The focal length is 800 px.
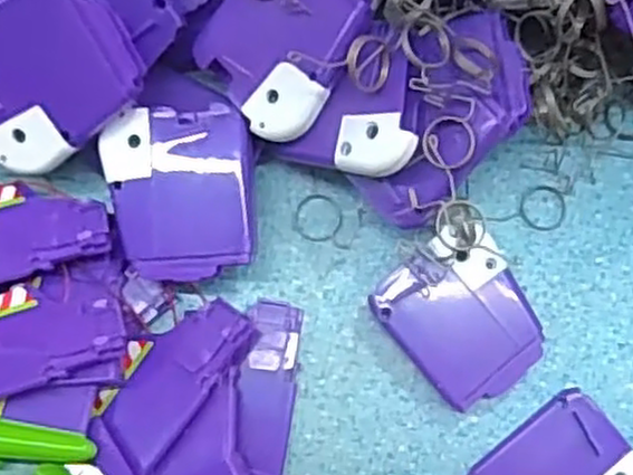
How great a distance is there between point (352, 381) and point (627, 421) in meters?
0.11

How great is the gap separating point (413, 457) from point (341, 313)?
62 millimetres

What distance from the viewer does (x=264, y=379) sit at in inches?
11.86

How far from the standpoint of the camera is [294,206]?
320 mm

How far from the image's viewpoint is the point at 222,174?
11.64 inches

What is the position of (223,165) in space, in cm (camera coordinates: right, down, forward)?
(-3.1, -2.4, 29.6)

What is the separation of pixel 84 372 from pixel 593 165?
8.13 inches

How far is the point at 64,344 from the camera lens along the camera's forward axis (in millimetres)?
293

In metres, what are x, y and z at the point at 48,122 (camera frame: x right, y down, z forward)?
(-0.089, -0.038, 0.301)

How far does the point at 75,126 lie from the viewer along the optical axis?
0.985ft

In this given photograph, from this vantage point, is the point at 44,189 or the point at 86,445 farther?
the point at 44,189

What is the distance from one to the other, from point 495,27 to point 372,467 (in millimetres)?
169

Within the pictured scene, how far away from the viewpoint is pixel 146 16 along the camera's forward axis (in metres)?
0.30

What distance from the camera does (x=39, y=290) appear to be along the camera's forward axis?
309 millimetres

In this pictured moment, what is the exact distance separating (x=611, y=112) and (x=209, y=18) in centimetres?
15.7

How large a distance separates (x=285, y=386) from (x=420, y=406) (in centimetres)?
5.2

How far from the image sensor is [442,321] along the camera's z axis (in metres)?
0.30

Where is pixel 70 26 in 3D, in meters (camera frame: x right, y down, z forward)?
(-0.077, -0.067, 0.288)

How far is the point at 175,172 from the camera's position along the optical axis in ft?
0.99
